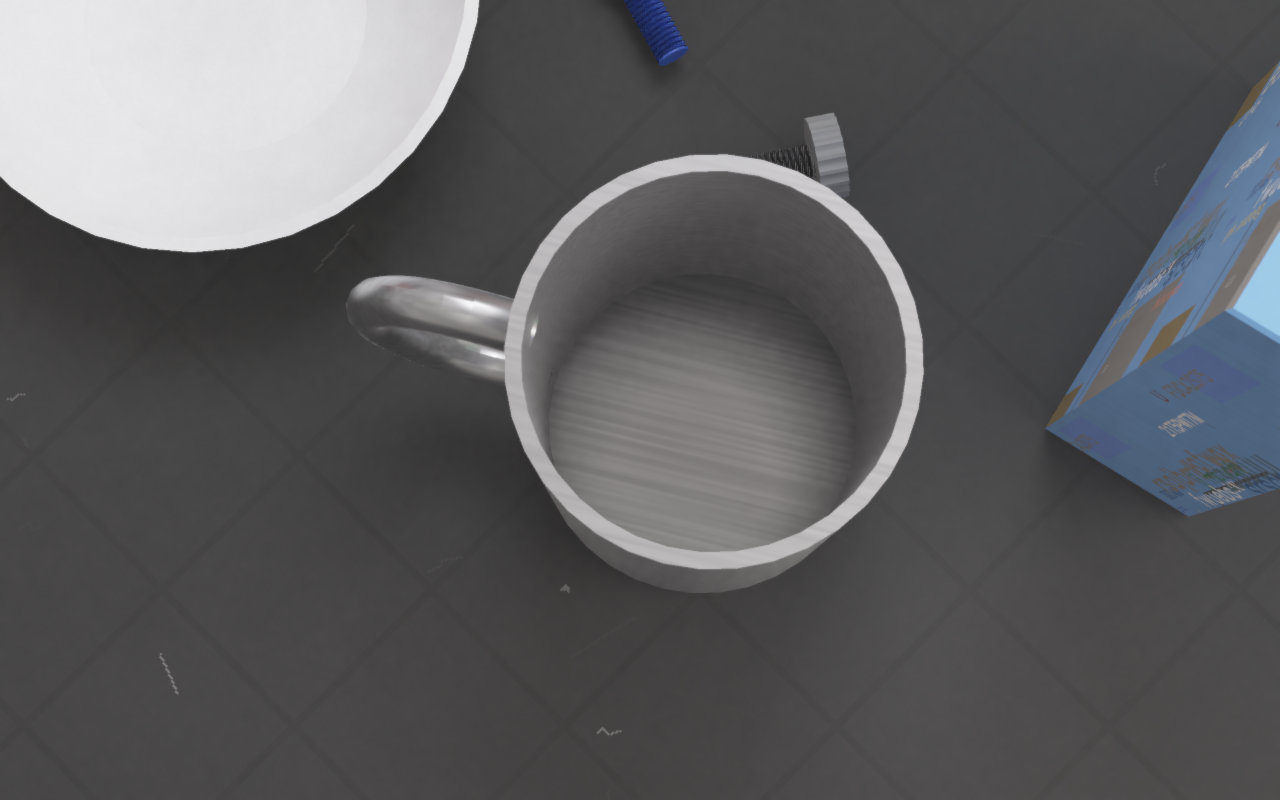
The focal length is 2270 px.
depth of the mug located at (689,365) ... 50.8 centimetres.
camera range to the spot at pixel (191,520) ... 50.9 centimetres.
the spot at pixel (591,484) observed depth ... 50.5 centimetres.
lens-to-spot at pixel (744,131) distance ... 51.9 centimetres.
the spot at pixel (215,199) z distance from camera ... 50.3 centimetres.
